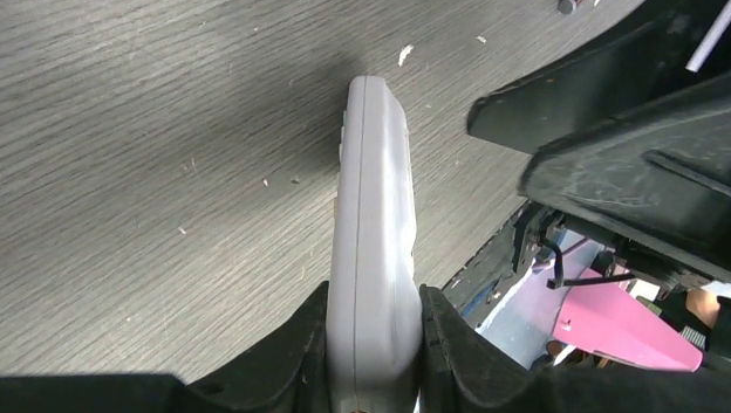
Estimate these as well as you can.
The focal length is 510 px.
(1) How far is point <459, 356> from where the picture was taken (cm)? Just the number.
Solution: 8.7
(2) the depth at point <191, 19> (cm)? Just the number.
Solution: 14.0
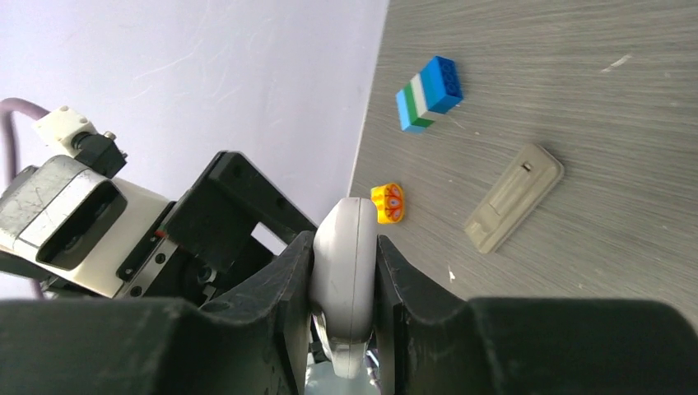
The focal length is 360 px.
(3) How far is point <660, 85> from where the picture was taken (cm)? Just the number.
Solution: 28.4
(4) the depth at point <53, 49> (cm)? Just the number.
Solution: 52.6
